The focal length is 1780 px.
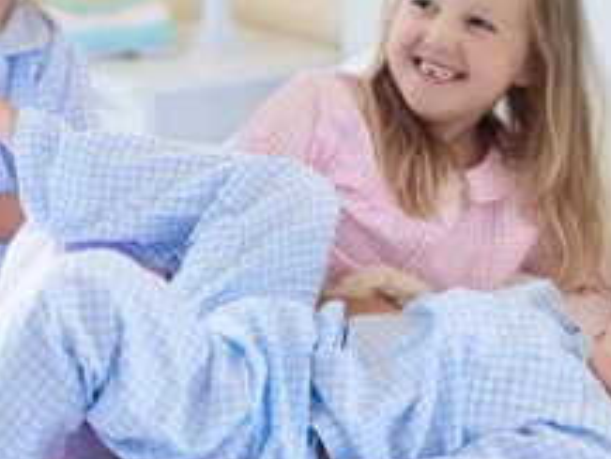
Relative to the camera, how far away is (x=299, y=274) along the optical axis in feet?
6.03

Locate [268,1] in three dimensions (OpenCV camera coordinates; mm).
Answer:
(-70, -442, 3451)

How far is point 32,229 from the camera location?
200cm

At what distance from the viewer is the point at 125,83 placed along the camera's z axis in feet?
9.96

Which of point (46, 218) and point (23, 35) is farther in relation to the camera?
point (23, 35)

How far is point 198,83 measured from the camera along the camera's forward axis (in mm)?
3045

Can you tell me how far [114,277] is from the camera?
63.2 inches

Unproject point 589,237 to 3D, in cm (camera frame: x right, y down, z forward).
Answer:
(33, 1, 214)

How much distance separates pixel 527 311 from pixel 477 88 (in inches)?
14.5

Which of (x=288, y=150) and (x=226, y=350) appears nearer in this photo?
(x=226, y=350)

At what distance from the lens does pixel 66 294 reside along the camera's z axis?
1.58 m

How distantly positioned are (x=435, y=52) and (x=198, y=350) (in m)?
0.61

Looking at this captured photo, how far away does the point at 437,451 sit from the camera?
68.6 inches

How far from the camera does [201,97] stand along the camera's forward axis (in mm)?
3053

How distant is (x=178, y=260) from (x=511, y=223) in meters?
0.45

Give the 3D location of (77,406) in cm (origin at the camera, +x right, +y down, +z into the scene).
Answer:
(-20, 16, 159)

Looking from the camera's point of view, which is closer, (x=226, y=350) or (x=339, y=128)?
(x=226, y=350)

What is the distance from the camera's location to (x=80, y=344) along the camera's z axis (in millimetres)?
1568

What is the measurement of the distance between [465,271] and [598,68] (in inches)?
12.5

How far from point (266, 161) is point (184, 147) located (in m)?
0.10

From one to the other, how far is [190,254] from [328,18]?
1522 mm
